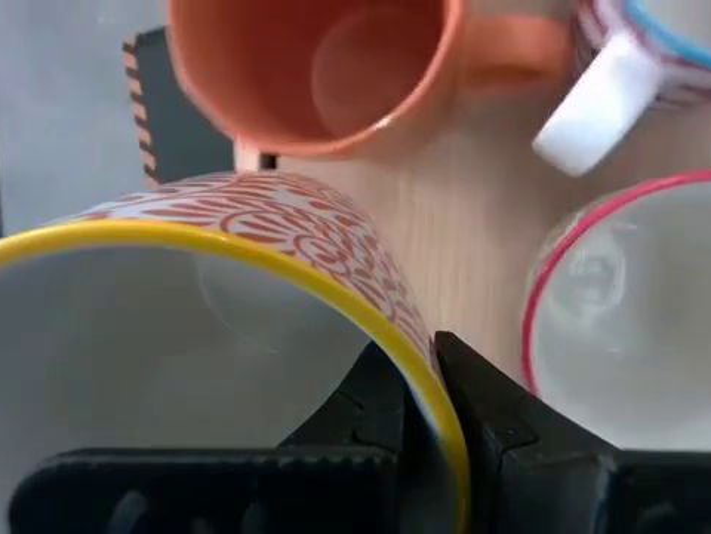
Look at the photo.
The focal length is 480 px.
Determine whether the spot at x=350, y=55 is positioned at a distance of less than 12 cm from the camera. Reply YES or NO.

NO

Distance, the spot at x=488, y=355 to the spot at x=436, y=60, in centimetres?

approx. 14.5 cm

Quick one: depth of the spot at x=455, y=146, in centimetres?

approx. 21.8 cm

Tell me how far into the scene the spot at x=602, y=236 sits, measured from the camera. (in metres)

approx. 0.193 m

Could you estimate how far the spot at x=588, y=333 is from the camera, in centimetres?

approx. 19.7 cm

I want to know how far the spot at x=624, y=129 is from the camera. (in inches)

approx. 4.6 in

